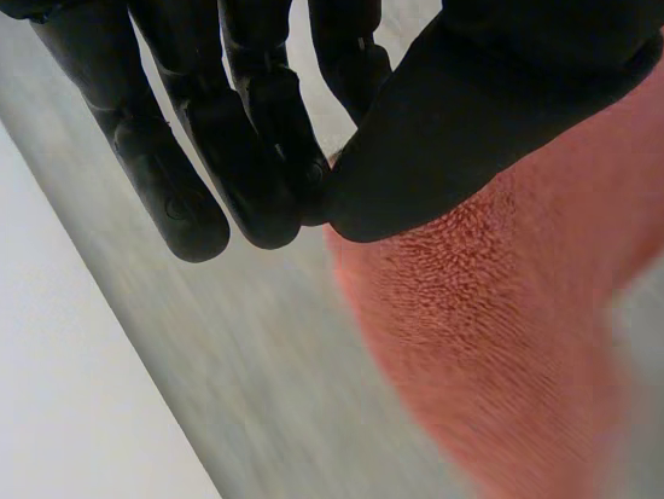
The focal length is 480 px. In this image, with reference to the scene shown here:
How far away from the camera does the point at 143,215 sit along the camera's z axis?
683 mm

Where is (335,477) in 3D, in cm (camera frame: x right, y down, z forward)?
(0.4, 27.9, 57.5)

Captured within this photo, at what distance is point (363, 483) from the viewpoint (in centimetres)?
56.9

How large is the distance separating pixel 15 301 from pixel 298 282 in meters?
0.339

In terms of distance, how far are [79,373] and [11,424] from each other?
0.090m

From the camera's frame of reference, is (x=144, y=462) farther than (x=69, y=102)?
No

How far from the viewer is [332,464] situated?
0.579 metres

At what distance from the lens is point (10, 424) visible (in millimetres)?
473

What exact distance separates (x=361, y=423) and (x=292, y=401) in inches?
3.57

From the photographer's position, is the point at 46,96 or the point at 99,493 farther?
the point at 46,96

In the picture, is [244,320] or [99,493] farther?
[244,320]

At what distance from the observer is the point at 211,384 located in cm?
62.1

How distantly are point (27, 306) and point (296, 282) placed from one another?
0.326 metres

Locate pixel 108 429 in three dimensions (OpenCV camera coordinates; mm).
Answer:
(-260, 209, 541)

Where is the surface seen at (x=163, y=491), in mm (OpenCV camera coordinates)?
(-196, 282, 543)

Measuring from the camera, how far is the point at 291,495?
57.9cm

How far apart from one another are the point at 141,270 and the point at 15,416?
0.798 ft

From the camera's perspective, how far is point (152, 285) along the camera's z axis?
66.0 centimetres

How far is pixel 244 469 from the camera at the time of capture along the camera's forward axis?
23.34 inches

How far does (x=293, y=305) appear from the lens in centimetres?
62.5

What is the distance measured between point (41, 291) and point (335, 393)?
1.266ft
